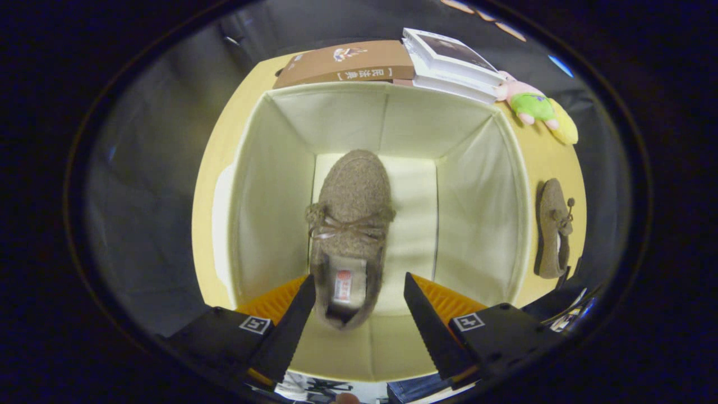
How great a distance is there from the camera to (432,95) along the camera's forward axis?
0.362 ft

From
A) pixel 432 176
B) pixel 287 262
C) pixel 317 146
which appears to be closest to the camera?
pixel 287 262

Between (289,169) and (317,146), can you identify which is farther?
(317,146)

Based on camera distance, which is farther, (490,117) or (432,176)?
(432,176)

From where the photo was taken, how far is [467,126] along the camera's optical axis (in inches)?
5.61

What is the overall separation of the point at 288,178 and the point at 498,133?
207 millimetres

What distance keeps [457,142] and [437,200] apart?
10.1 centimetres

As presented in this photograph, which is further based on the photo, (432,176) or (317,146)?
(432,176)

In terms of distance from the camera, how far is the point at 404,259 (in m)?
0.239

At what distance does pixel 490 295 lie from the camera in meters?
0.113

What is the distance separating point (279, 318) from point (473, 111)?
0.221m

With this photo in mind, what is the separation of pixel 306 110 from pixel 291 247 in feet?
0.529

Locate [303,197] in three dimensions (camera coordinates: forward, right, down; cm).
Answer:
(21.7, -7.4, -1.7)

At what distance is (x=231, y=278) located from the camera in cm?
9.0

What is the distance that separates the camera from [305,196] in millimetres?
225

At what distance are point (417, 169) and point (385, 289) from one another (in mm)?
201

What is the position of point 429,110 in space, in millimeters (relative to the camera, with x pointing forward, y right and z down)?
(132, 58, -99)

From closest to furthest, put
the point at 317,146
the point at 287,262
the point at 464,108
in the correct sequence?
the point at 464,108 → the point at 287,262 → the point at 317,146

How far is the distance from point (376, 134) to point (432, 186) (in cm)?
11.9

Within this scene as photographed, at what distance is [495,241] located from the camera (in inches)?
4.91

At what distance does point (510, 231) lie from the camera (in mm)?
107

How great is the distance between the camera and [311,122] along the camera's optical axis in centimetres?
16.2

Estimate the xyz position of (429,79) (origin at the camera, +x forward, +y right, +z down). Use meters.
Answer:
(0.219, 0.113, -0.250)
